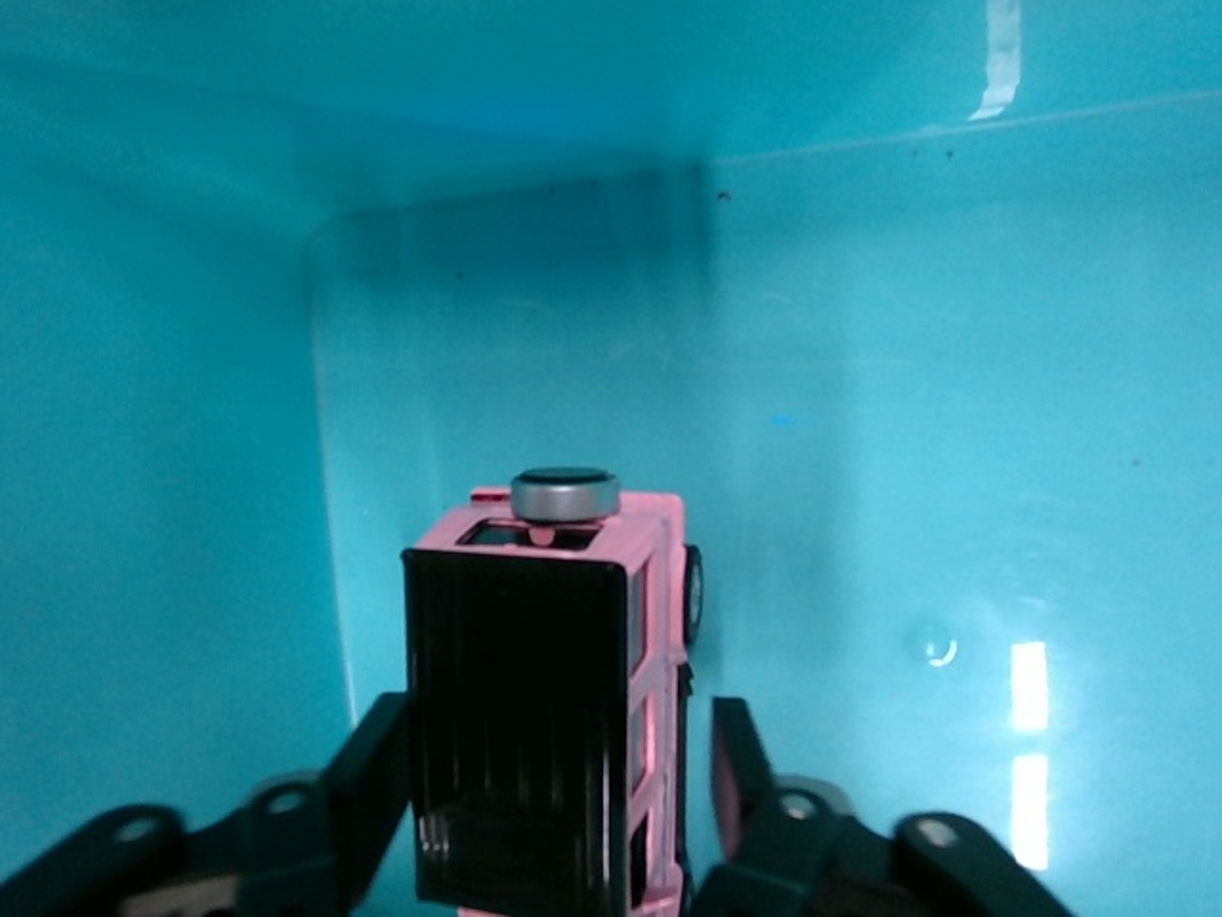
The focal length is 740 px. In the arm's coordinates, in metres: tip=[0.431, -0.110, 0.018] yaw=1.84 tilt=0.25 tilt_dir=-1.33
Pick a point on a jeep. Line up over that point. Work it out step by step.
Jeep: pixel (556, 726)
Spot straight below the gripper: (566, 730)
Error right in the picture ≈ 0.009 m
Error up in the picture ≈ 0.016 m
Picture right, in the arm's axes = (cos(yaw), sin(yaw)) = (cos(1.84), sin(1.84)) = (-0.266, 0.964)
Picture up, in the arm's axes = (-sin(yaw), cos(yaw)) = (-0.964, -0.266)
Move = error right × picture right + error up × picture up = 0.009 × (-0.266, 0.964) + 0.016 × (-0.964, -0.266) = (-0.018, 0.004) m
Goal = tip + move = (0.431, -0.110) + (-0.018, 0.004) = (0.413, -0.106) m
Length of the move = √((-0.018)² + 0.004²) = 0.018 m
Lined up to begin with (within 0.02 m)? 0.018 < 0.02, so yes
